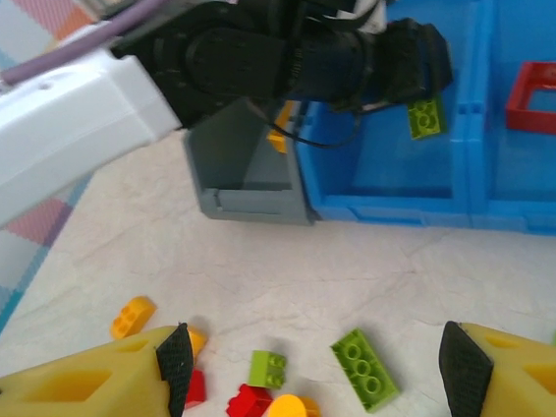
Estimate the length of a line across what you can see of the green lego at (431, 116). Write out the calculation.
Actual size: about 3.4 cm
Edges: (409, 123), (444, 113)
Size in the image = sqrt((444 - 409)^2 + (123 - 113)^2) = 36 px
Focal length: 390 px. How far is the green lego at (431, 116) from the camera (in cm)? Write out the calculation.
Distance = focal length * actual size / size in the image = 390 * 3.4 / 36 = 36.8 cm
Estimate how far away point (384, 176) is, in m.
0.442
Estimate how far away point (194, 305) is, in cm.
47.4
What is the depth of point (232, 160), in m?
0.515
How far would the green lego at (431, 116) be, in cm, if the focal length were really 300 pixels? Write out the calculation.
Distance = focal length * actual size / size in the image = 300 * 3.4 / 36 = 28.3 cm
